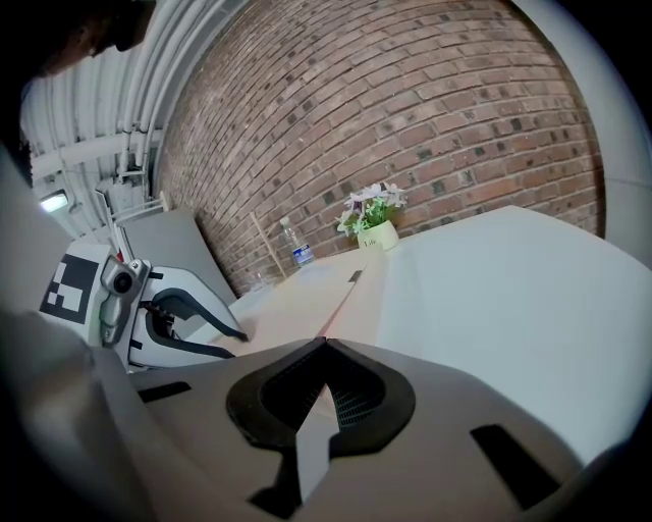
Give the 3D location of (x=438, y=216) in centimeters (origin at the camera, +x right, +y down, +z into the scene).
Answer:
(36.1, -15.2, 41.8)

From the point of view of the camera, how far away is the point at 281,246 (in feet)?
2.43

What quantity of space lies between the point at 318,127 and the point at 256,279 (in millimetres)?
748

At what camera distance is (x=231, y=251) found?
95.4 centimetres

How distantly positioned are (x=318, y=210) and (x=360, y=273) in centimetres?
45.5

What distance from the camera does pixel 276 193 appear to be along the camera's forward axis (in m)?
0.62

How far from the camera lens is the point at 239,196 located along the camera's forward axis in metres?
0.72

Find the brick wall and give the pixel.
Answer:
(408,111)

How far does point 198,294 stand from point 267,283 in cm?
69.0

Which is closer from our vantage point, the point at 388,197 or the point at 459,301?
the point at 459,301

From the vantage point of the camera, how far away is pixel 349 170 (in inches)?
18.63

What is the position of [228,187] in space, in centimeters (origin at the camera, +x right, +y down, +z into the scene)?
(-54.8, -43.3, 72.8)

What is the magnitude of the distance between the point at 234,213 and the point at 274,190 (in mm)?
347

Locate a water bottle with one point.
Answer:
[296,249]

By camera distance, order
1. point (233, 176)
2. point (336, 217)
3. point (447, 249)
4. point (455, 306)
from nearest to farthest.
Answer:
point (455, 306) → point (447, 249) → point (336, 217) → point (233, 176)

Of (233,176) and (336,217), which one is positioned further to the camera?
(233,176)

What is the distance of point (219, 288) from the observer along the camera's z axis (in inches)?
38.41

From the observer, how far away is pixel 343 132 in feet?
1.38

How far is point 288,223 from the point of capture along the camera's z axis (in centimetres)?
50.7
